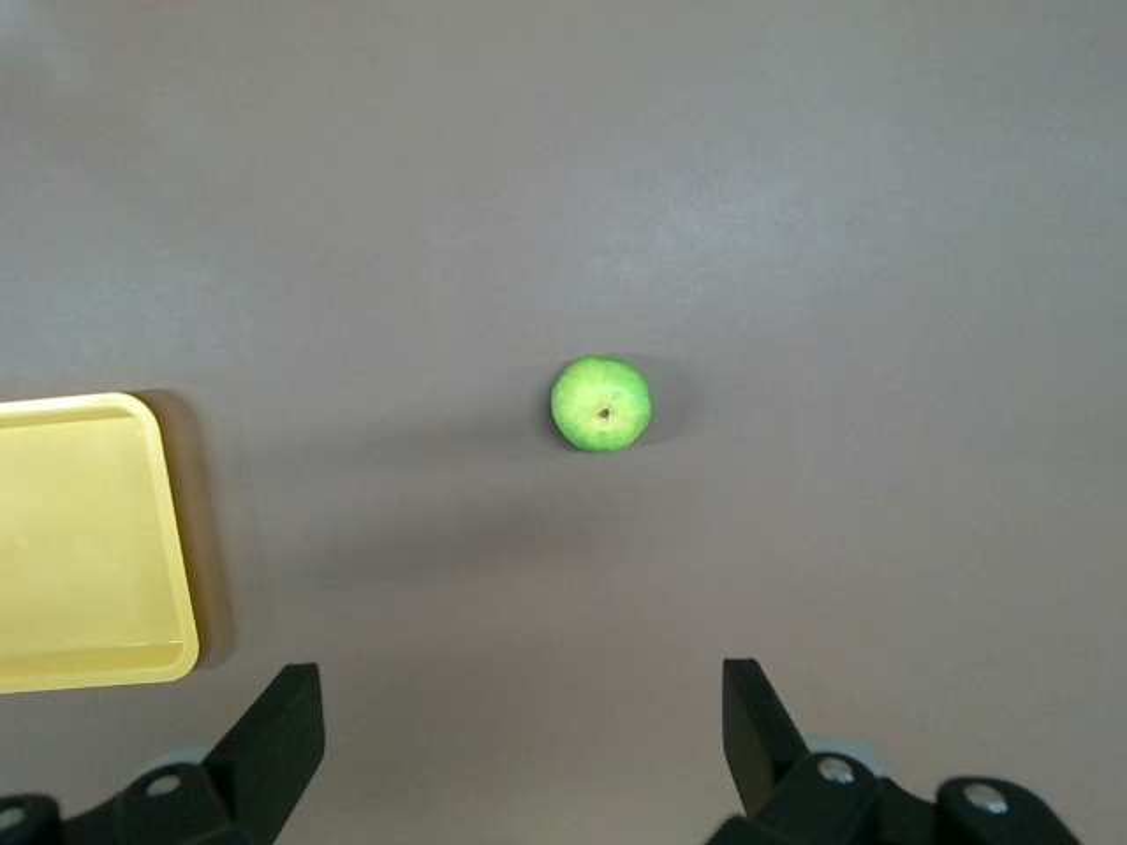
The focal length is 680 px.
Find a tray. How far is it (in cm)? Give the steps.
Location: (80, 536)
Opposite edges: (81, 397), (101, 685)
Span in pixels = √((101 − 81)² + (685 − 397)²) = 289 px
Physical span ≈ 26.3 cm
Distance from the camera = focal length × physical span / span in pixels = 680 × 26.3 / 289 = 61.9 cm
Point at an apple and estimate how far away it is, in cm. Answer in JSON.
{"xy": [601, 405], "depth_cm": 50.8}
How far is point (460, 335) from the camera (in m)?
0.575
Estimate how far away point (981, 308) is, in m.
0.548
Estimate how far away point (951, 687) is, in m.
0.601
